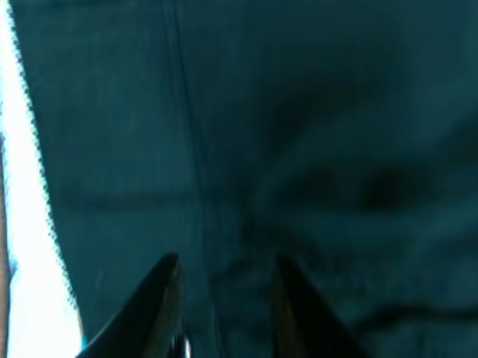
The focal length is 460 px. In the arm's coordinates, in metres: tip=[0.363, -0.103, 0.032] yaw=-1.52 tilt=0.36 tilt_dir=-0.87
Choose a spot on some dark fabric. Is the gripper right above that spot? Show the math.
Dark fabric: pixel (350, 48)
Where the gripper would land: (186, 192)
Error right in the image ≈ 0.050 m
Error up in the image ≈ 0.042 m
Image right, in the arm's axes = (cos(yaw), sin(yaw)) = (cos(-1.52), sin(-1.52)) = (0.051, -0.999)
Image up, in the arm's axes = (-sin(yaw), cos(yaw)) = (0.999, 0.051)
Move = error right × image right + error up × image up = 0.050 × (0.051, -0.999) + 0.042 × (0.999, 0.051) = (0.045, -0.048) m
Goal = tip + move = (0.363, -0.103) + (0.045, -0.048) = (0.408, -0.151) m
Length of the move = √(0.045² + (-0.048)²) = 0.066 m
Lined up (within 0.02 m)? 0.066 ≥ 0.02, so no
